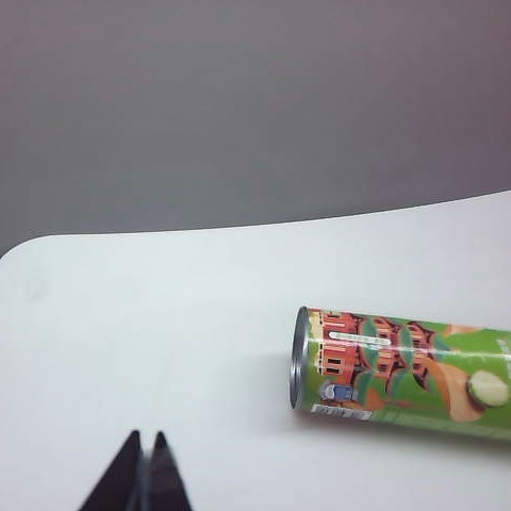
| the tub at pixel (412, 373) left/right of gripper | Right |
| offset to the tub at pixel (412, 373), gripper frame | Right: 13.2 cm, then down: 11.1 cm, then forward: 14.5 cm |
